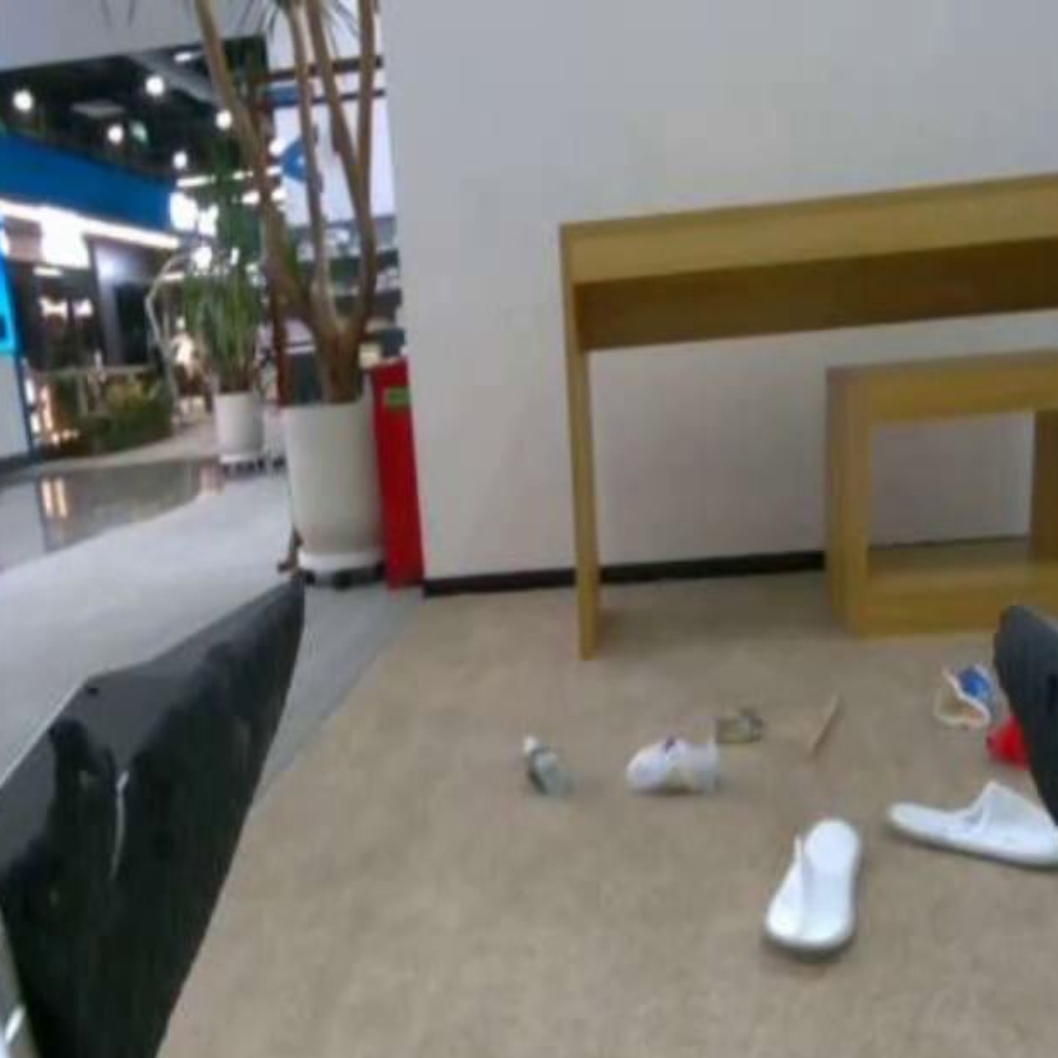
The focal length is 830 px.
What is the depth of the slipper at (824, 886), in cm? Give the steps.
Actual size ≈ 9.2 cm
Opposite edges: (782, 882), (853, 889)
Size in pixels = √((853 - 782)² + (889 - 882)²) = 71 px
Depth = focal length · actual size / size in pixels = 830 · 9.2 / 71 = 107.5 cm
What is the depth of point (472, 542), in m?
2.589
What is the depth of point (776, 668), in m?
1.838
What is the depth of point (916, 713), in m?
1.581
